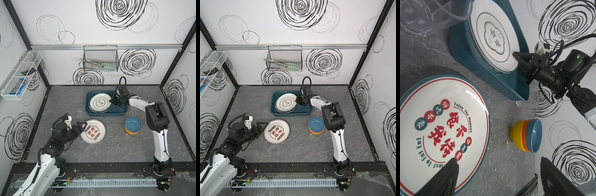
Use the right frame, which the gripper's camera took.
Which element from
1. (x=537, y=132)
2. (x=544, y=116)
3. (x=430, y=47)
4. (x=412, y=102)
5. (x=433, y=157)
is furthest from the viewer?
(x=544, y=116)

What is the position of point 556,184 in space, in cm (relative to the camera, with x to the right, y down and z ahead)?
(3.6, 5.0, 6.6)

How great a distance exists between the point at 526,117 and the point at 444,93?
0.507 meters

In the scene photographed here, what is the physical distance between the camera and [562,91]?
348mm

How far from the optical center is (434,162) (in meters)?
0.178

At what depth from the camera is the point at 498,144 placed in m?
0.359

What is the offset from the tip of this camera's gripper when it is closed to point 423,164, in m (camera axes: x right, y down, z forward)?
(-0.112, 0.041, 0.070)

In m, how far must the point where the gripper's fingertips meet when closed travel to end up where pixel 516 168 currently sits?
0.434

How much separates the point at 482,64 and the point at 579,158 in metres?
0.784

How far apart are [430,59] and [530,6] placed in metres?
0.535

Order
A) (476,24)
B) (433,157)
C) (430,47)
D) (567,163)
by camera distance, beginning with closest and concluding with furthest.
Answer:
(433,157), (430,47), (476,24), (567,163)

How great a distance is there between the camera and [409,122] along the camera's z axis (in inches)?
6.00

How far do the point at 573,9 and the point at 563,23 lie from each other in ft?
0.208

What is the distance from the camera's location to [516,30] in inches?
16.20

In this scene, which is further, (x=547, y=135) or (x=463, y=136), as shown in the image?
(x=547, y=135)

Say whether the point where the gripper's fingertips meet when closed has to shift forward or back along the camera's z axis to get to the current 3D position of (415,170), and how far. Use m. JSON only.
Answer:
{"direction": "forward", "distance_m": 0.057}

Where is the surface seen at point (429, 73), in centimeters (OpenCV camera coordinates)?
(-11.9, -4.0, 19.2)

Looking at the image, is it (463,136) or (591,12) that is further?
(591,12)

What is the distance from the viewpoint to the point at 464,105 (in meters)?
0.237

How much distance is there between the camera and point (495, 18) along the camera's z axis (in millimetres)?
336

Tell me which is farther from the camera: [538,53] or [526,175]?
[526,175]

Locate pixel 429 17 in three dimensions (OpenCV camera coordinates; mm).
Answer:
(-88, -96, 143)

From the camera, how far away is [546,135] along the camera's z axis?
0.764 meters

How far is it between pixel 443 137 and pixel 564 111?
79.6cm

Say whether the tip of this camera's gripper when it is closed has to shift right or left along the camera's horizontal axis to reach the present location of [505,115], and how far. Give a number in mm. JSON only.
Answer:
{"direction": "right", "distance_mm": 27}

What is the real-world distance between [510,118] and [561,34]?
1.797 feet

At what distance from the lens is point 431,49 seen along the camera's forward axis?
199mm
